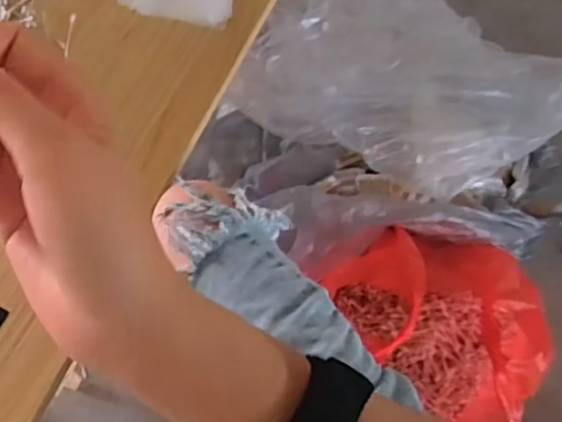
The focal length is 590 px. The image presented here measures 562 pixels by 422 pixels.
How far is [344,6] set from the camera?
3.527 feet

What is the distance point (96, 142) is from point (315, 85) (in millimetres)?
836

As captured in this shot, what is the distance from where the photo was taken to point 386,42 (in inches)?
41.33

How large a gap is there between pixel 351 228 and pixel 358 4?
0.46 metres

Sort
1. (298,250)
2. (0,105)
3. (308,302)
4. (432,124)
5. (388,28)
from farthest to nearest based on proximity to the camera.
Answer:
(388,28)
(432,124)
(298,250)
(308,302)
(0,105)

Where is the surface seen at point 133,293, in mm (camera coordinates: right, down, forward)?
(-49, 27, 189)

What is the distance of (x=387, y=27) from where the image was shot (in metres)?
1.07

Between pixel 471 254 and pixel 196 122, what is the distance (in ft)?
1.71

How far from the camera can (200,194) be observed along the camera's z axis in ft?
1.63

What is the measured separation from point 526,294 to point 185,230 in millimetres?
587

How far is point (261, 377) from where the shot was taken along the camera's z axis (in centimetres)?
21.2

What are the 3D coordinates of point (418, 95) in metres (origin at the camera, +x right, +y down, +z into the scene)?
(0.191, -0.166, 0.940)

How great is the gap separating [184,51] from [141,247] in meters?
0.47

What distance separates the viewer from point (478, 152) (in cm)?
95.0

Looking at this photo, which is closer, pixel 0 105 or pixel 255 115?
pixel 0 105

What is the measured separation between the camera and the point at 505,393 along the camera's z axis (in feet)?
2.38

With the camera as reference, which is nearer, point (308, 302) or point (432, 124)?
point (308, 302)

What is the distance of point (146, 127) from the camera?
572mm

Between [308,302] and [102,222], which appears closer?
[102,222]

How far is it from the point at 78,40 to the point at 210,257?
0.977ft

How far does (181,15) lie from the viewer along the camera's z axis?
0.63 metres

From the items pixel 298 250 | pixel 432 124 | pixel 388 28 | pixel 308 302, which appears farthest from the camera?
pixel 388 28

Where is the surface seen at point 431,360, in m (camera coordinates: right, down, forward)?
(0.205, 0.212, 0.881)
